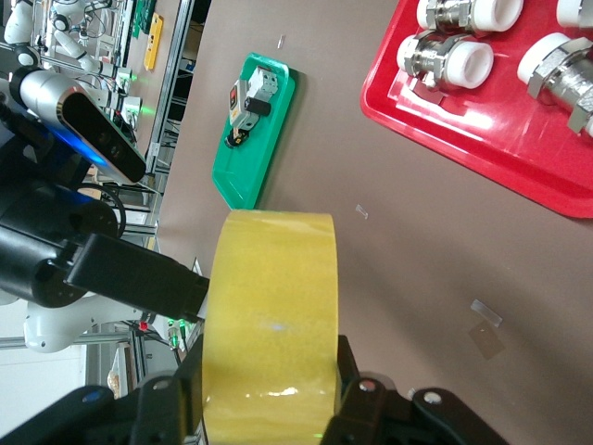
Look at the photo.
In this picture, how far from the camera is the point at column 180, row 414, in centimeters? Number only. 10.2
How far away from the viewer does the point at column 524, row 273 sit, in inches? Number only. 12.4
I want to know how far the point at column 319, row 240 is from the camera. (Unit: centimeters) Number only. 15.6
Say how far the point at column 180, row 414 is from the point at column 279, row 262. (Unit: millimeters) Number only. 65
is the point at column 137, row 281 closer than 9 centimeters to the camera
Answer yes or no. No
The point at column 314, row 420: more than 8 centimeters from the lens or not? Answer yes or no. Yes
